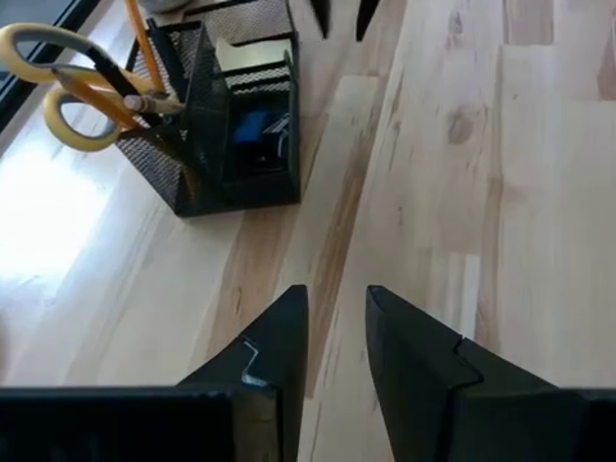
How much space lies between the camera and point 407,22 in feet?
1.34

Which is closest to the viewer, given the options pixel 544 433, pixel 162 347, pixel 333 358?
pixel 544 433

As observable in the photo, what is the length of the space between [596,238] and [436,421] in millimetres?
265

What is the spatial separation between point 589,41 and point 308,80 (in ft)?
0.80

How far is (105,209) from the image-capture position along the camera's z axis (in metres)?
0.36

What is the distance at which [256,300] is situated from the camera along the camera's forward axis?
29.2 centimetres

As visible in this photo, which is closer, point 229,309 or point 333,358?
point 333,358

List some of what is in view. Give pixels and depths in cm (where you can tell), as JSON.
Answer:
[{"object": "orange pencil", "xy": [144, 37], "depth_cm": 28.7}, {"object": "black mesh organizer", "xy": [229, 118]}]

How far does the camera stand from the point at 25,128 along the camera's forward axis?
0.45 meters

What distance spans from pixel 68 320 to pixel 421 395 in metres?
0.32

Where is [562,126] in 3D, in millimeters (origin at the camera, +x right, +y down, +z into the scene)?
(193, -79, 314)

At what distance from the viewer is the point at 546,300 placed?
0.833 ft

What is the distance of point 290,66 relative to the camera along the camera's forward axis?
357 millimetres

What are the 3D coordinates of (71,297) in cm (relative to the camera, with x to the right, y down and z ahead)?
(-18.7, 5.2, 32.5)

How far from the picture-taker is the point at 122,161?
1.282 ft

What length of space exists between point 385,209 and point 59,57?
460 mm

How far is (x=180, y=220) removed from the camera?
1.121 ft

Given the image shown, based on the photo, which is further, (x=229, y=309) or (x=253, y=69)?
(x=253, y=69)
